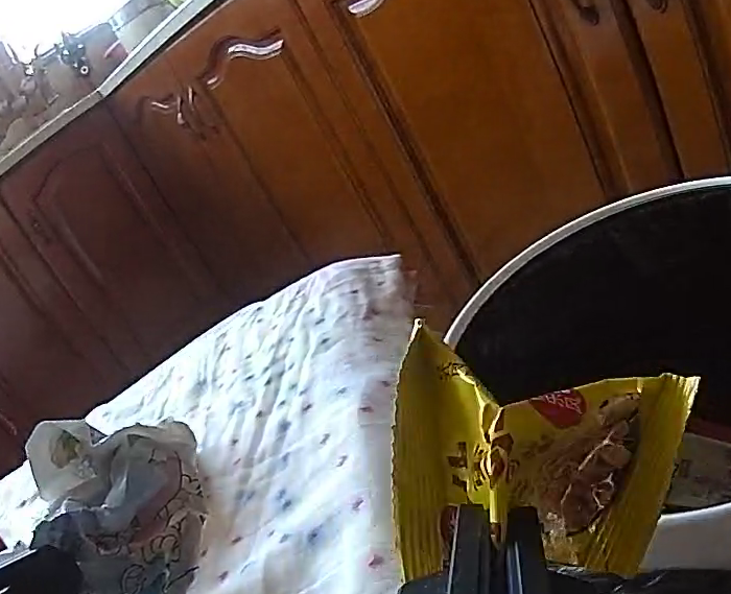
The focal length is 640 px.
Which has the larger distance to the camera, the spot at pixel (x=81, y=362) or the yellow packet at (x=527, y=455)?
Looks like the spot at pixel (x=81, y=362).
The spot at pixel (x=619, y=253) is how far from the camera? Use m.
Estimated at 0.323 m.
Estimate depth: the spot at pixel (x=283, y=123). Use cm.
Somewhere near 112.7 cm.
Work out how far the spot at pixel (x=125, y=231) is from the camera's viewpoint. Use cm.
The spot at pixel (x=125, y=231) sits about 168.8 cm away.
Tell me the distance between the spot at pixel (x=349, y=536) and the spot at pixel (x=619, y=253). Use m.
Looks like 0.199 m.
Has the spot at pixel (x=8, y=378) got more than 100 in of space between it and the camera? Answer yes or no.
No
